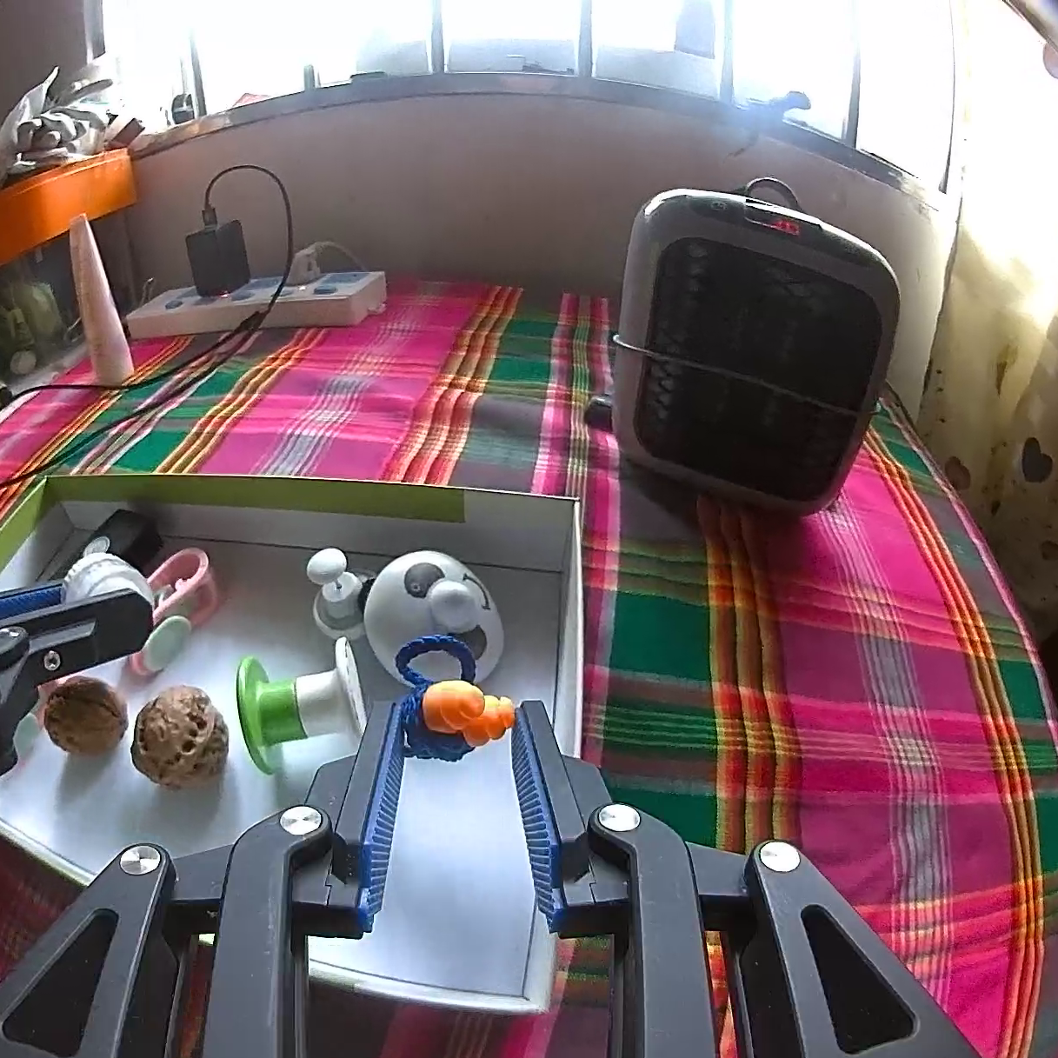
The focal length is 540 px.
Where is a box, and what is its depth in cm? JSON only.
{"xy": [462, 935], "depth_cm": 11.3}
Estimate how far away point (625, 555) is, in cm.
20.0
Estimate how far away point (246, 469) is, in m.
0.244
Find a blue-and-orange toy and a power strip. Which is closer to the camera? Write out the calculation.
Blue-and-orange toy: at (448, 715), depth: about 11.2 cm
Power strip: at (342, 296), depth: about 35.8 cm
Comparison: 11.2 < 35.8
Closer: blue-and-orange toy
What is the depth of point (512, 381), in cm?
29.8
